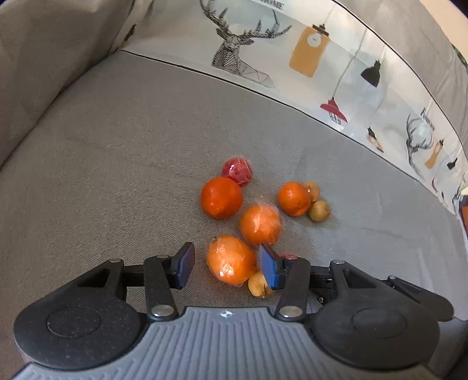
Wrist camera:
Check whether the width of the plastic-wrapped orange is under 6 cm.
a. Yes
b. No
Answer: a
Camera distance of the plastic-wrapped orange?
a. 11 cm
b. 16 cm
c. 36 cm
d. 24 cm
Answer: b
